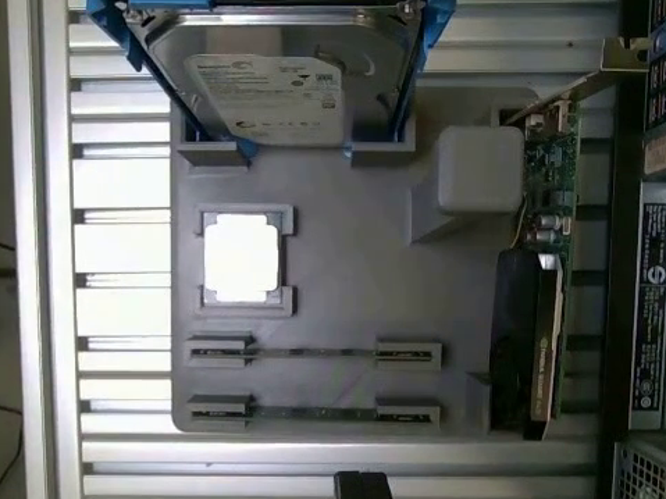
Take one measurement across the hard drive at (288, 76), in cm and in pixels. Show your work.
Real span ≈ 9.8 cm
Edge pixels: (166, 76), (408, 76)
Span in the image = 408 - 166 = 242 px
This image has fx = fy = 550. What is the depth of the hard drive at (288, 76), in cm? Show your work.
Distance = focal length · real span / span in the image = 550 · 9.8 / 242 = 22.3 cm
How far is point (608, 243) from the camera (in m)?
0.327
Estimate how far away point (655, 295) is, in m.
0.309
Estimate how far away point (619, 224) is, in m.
0.310
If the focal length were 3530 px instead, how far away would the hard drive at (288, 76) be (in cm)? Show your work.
Distance = focal length · real span / span in the image = 3530 · 9.8 / 242 = 143.0 cm
